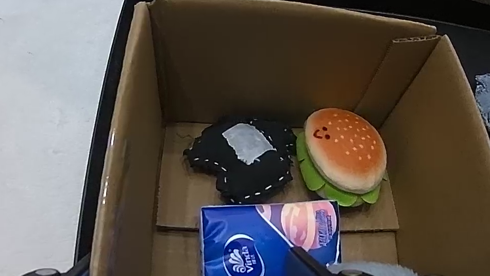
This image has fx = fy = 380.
Measured against the burger plush at (x=343, y=154), the blue tissue pack falls to the left in the image.
The side of the image the burger plush at (x=343, y=154) must move toward to reach the black stitched plush at (x=240, y=158) is the left.
To get the cardboard box at (x=307, y=66) to the position of the black stitched plush at (x=240, y=158), move it in camera terms 0.035 m left, 0.048 m down and 0.012 m forward.
Toward the burger plush at (x=343, y=154), the blue tissue pack must move in the image in this vertical direction: up.
